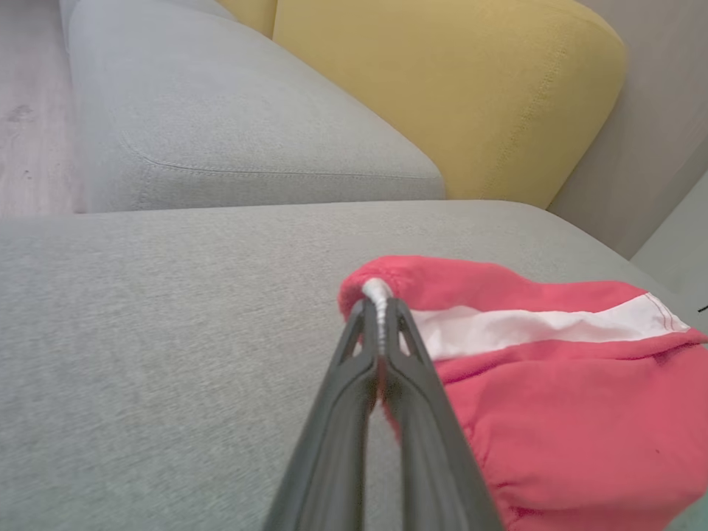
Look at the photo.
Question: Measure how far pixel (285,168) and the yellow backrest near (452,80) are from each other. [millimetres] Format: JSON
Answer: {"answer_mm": 443}

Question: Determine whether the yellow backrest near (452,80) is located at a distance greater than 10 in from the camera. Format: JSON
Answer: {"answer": true}

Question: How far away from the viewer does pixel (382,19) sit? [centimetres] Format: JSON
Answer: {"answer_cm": 88.5}

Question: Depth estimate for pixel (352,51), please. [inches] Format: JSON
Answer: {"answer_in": 38.8}

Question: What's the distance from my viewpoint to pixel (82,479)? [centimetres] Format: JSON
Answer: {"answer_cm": 13.0}

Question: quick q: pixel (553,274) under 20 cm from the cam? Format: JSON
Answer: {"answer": false}

